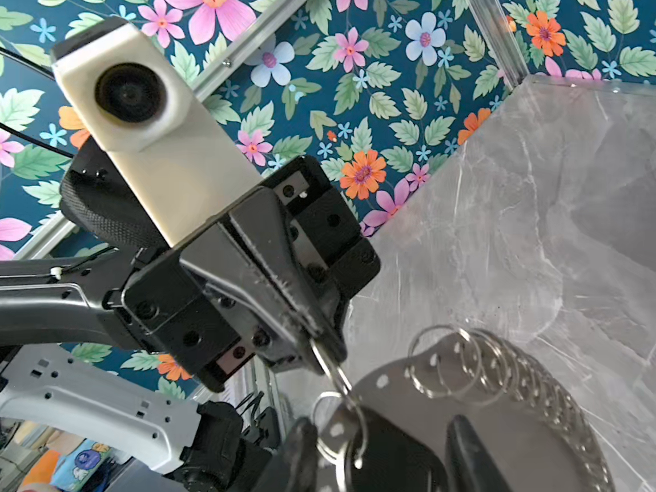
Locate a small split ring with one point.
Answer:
(335, 370)

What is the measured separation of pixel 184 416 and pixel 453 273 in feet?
1.264

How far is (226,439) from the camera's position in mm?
509

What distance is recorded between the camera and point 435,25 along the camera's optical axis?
0.702m

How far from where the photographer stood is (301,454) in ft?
0.279

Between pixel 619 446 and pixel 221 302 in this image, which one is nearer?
pixel 221 302

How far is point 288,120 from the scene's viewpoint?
2.342 ft

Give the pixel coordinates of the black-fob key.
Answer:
[396, 477]

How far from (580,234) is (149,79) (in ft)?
1.585

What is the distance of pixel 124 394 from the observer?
0.459 meters

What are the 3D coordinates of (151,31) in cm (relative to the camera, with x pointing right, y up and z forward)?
(-26.6, 31.3, 61.0)

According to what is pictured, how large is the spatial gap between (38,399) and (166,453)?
0.134 m

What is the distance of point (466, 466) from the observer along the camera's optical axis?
74 mm

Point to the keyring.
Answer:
[496,367]

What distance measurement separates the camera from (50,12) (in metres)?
0.577

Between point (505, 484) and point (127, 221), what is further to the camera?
point (127, 221)

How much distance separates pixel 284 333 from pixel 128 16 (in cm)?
65.5

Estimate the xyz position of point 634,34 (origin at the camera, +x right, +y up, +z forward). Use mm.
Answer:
(439, 285, 479)

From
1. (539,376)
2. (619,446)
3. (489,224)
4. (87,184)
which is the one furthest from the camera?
(489,224)

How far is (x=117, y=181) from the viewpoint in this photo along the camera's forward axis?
0.763 ft
